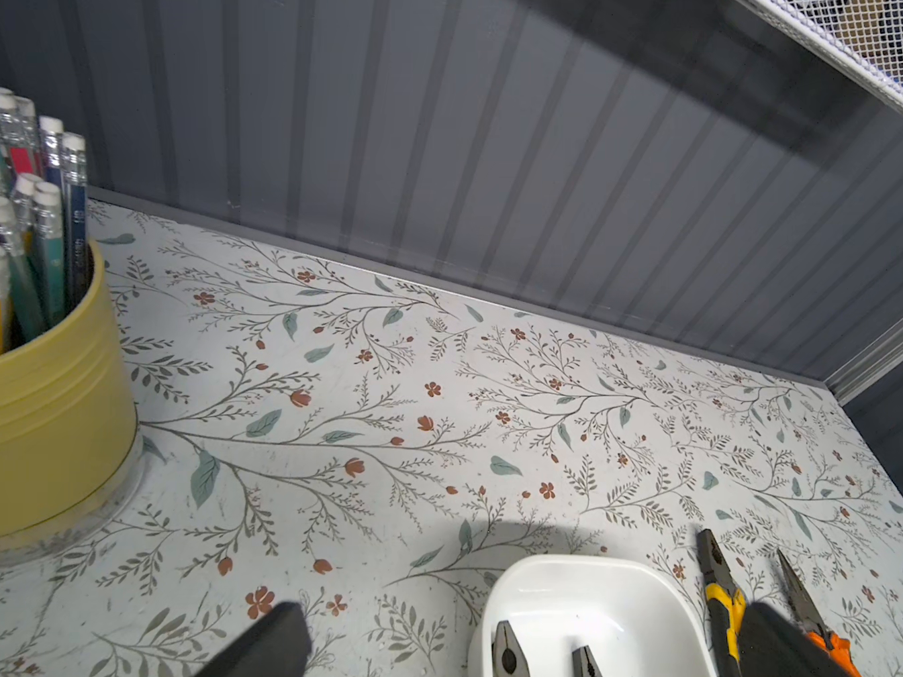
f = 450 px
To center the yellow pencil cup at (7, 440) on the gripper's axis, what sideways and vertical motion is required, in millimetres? left: 211 mm, then down: 21 mm
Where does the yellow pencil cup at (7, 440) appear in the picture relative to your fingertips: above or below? above
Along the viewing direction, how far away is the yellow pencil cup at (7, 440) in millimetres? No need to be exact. 186 mm
